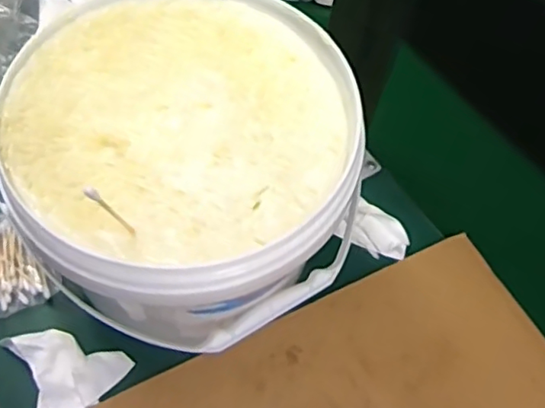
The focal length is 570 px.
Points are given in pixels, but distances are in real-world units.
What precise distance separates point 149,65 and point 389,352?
0.289 metres

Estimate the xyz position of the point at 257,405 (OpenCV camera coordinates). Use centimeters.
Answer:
(-1.3, 14.9, 44.0)

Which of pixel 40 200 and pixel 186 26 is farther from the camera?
pixel 186 26

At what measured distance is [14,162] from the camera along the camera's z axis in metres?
0.325

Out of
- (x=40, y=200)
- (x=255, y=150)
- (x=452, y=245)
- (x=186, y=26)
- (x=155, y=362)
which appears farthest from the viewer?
(x=452, y=245)

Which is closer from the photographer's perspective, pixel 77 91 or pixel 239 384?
pixel 77 91

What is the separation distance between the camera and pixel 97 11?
0.394 meters

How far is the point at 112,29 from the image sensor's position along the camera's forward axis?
0.398 metres

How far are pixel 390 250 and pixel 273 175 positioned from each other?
7.87 inches

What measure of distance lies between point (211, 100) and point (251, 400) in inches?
8.94

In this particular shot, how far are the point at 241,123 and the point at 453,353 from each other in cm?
25.8

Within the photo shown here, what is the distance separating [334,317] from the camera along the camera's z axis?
48.0 centimetres

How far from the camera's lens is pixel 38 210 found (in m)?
0.315

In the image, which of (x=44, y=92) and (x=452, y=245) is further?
(x=452, y=245)

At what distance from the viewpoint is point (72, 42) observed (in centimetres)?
38.1

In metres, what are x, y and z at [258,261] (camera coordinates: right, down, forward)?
(-0.008, 0.031, 0.316)

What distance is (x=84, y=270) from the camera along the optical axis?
305 millimetres

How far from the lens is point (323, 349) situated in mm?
468

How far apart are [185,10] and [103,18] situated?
6.1 centimetres

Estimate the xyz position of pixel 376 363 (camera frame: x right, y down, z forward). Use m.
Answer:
(0.080, 0.123, 0.468)

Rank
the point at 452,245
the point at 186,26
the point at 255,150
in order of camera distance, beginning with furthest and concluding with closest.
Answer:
the point at 452,245, the point at 186,26, the point at 255,150

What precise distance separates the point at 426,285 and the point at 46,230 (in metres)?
0.321

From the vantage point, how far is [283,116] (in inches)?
14.96
